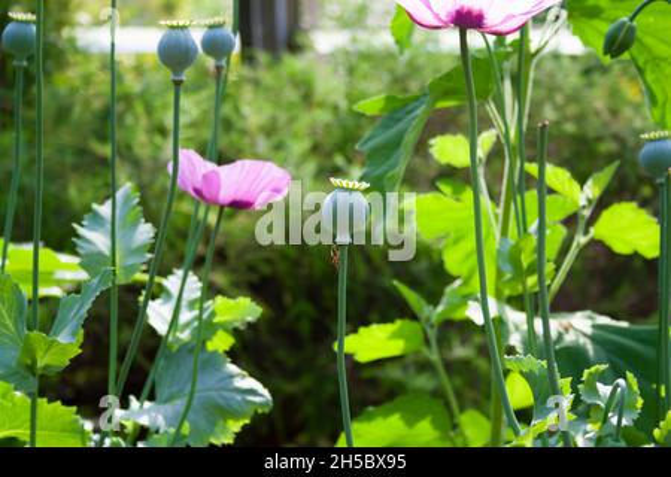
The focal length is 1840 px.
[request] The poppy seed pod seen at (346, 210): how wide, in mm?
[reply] Best guess: 29 mm.
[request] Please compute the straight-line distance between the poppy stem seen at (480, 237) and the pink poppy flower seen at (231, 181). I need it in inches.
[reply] Roughly 10.2 in.
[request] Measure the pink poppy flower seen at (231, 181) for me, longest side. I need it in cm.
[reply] It's 9.1 cm long.
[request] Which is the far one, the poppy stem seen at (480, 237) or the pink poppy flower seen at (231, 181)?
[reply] The pink poppy flower, I'd say.
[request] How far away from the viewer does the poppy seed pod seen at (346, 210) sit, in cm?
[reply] The camera is 115.3 cm from the poppy seed pod seen at (346, 210).
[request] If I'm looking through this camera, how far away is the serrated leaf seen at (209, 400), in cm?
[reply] Around 145.2 cm.
